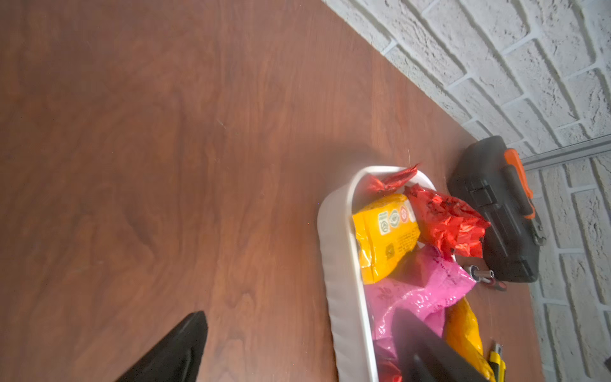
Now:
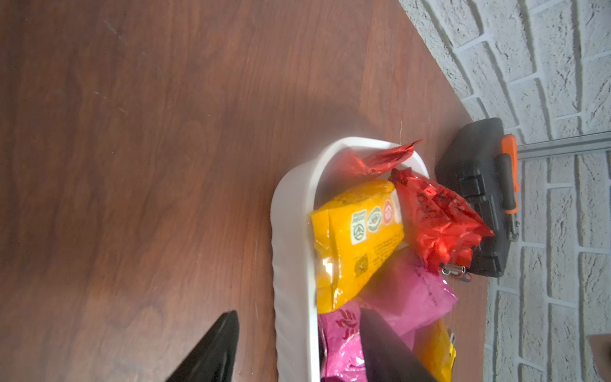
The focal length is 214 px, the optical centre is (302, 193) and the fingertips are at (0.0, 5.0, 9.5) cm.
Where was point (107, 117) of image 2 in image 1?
[220, 172]
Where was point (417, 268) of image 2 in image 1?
[435, 258]
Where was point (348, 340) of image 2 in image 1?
[388, 311]
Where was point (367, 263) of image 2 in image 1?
[394, 249]
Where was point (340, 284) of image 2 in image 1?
[376, 264]
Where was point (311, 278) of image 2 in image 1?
[356, 260]
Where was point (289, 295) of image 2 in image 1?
[338, 282]
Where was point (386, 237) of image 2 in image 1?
[405, 232]
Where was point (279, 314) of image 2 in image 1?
[332, 301]
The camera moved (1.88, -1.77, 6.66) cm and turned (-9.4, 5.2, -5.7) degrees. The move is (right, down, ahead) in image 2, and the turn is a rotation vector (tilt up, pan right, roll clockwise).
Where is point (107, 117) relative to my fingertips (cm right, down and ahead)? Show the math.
Same point in image 1: (220, 172)
Lens distortion: small
Corrected for the turn = (220, 172) rotated by (9.4, -5.2, 5.7) degrees = (198, 124)
Shift in x = 198 - 107 = 91 px
Pixels from centre = 198 - 302 = -104 px
Depth = (focal length * move right - pixels from centre * move ahead) / shift = (214 * 1.88 - (-104) * 6.66) / 91 = (402.32 - (-692.64)) / 91 = 1094.96 / 91 = 12.0 cm
Right of the camera: about -11.0 cm
Down from the camera: about -4.0 cm
From the fingertips = (right, down, depth) - fingertips = (-11.0, -4.0, 12.0) - (0.0, 5.0, 9.5) = (-11.0, -9.0, 2.5) cm
If I closed now, would that point be between the fingertips? no
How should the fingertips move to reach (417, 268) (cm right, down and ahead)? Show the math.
Same point in image 1: (435, 258)
Lens distortion: small
Corrected for the turn = (435, 258) rotated by (9.4, -5.2, 5.7) degrees = (400, 230)
Shift in y = 230 - 268 = -38 px
Pixels from centre = 230 - 193 = 37 px
Depth = (focal length * move down - pixels from centre * move ahead) / shift = (214 * (-1.77) - 37 * 6.66) / (-38) = (-378.78 - 246.42) / (-38) = -625.2 / (-38) = 16.5 cm
Right of the camera: about 8.9 cm
Down from the camera: about 5.4 cm
From the fingertips = (right, down, depth) - fingertips = (8.9, 5.4, 16.5) - (0.0, 5.0, 9.5) = (8.9, 0.4, 7.0) cm
If I closed now, would that point be between the fingertips? no
